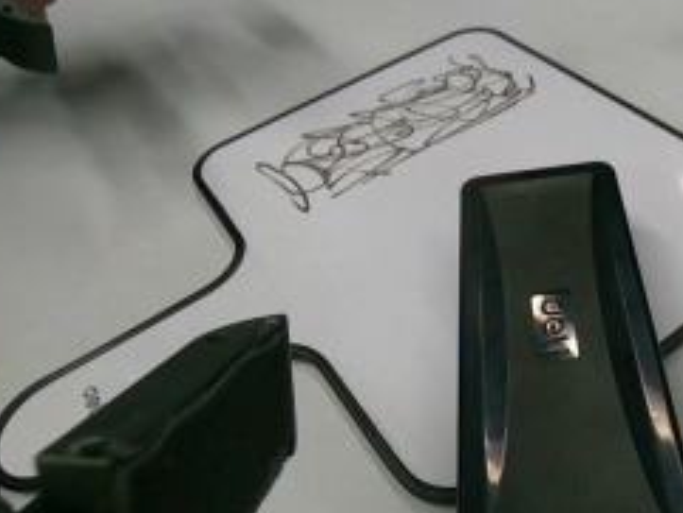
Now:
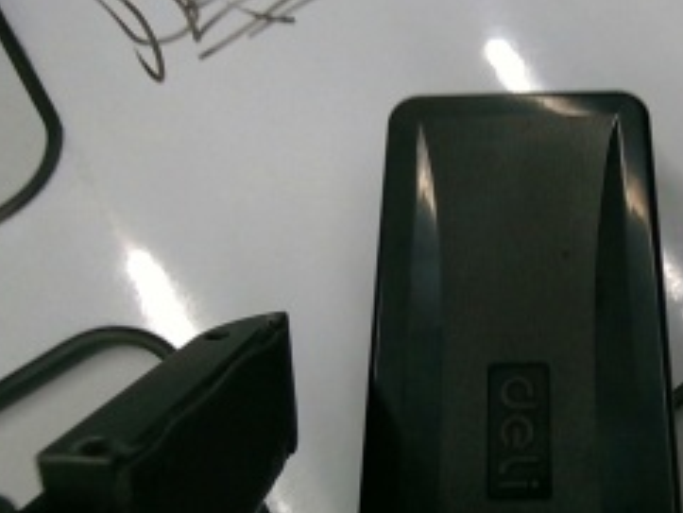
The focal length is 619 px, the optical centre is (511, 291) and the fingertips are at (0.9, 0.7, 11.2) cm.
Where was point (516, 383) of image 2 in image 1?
[550, 300]
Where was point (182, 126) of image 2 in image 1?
[322, 234]
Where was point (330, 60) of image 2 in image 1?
[414, 190]
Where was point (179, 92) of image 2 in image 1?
[319, 216]
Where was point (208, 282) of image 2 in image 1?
[343, 316]
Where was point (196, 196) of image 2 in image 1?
[333, 270]
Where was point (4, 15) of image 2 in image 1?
[210, 189]
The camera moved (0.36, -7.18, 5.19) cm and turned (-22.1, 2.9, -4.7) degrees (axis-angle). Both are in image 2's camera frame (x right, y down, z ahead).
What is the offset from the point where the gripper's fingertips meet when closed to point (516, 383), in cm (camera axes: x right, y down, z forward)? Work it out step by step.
In image 1: (550, 300)
Lens distortion: small
Corrected for the turn = (550, 300) rotated by (22.1, -2.9, 4.7) degrees = (529, 53)
Parallax in y = 53 - 383 = -330 px
Pixels from centre = 53 - 291 = -238 px
Depth = (focal length * move down - pixels from centre * move ahead) / parallax = (619 * (-7.18) - (-238) * 5.19) / (-330) = (-4444.42 - (-1235.22)) / (-330) = -3209.2 / (-330) = 9.7 cm
Right of the camera = (x - centre x) * depth / focal length = (516 - 511) * 9.7 / 619 = 0.1 cm
Down from the camera = (y - centre y) * depth / focal length = (383 - 291) * 9.7 / 619 = 1.4 cm
From the fingertips = (right, down, depth) - fingertips = (0.1, 1.4, 9.7) - (0.9, 0.7, 11.2) = (-0.8, 0.7, -1.5) cm
Would closing now pinch that exact spot? yes
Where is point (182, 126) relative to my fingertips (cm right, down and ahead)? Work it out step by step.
In image 1: (322, 234)
Lens distortion: small
Corrected for the turn = (322, 234) rotated by (22.1, -2.9, 4.7) degrees = (277, -53)
Parallax in y = -53 - 126 = -179 px
Pixels from centre = -53 - 291 = -344 px
Depth = (focal length * move down - pixels from centre * move ahead) / parallax = (619 * (-7.18) - (-344) * 5.19) / (-179) = (-4444.42 - (-1785.36)) / (-179) = -2659.06 / (-179) = 14.9 cm
Right of the camera = (x - centre x) * depth / focal length = (182 - 511) * 14.9 / 619 = -7.9 cm
Down from the camera = (y - centre y) * depth / focal length = (126 - 291) * 14.9 / 619 = -4.0 cm
From the fingertips = (right, down, depth) - fingertips = (-7.9, -4.0, 14.9) - (0.9, 0.7, 11.2) = (-8.8, -4.7, 3.7) cm
Would closing now pinch that exact spot? no
